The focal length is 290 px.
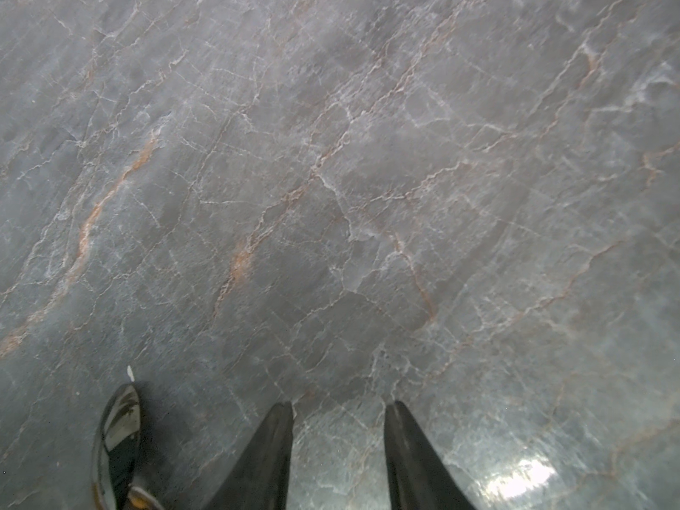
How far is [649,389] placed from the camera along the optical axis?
4.38 inches

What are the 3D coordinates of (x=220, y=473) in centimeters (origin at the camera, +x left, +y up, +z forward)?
(5.8, -9.9, 13.9)

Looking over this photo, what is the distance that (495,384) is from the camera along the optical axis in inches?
4.80

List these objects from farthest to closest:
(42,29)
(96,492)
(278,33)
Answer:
(42,29), (278,33), (96,492)

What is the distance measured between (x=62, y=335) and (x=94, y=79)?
0.17 meters

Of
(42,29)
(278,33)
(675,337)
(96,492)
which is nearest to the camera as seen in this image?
(675,337)

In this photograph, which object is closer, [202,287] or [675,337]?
[675,337]

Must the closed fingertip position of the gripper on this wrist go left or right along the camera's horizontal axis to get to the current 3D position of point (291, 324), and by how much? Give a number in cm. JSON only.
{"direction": "left", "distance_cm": 2.4}

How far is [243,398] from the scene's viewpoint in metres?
0.14

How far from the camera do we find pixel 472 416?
0.12m

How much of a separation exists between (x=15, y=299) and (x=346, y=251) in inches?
8.75

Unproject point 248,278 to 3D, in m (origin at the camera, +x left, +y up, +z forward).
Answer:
(0.050, -0.012, 0.153)

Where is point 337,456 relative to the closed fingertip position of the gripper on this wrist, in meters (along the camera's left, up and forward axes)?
(0.001, -0.035, 0.034)

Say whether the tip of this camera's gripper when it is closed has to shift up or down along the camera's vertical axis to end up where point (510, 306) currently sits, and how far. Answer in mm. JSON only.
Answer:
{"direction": "up", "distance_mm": 29}

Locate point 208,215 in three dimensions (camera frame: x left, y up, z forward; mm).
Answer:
(77, 21, 165)

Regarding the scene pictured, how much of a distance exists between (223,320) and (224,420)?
0.05 m

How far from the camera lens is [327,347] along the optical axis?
0.14 m

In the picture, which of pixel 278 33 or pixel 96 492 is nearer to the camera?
pixel 96 492

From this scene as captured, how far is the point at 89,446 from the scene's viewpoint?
0.16 m

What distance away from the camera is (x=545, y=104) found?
5.39 inches

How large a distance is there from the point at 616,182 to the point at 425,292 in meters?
0.09

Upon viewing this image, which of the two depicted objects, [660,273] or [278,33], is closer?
[660,273]

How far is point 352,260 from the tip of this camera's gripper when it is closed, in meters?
0.07

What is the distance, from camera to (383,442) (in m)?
0.13

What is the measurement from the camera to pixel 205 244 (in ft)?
0.53

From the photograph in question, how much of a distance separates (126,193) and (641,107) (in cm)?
27.7

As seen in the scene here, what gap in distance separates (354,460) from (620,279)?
13.4cm
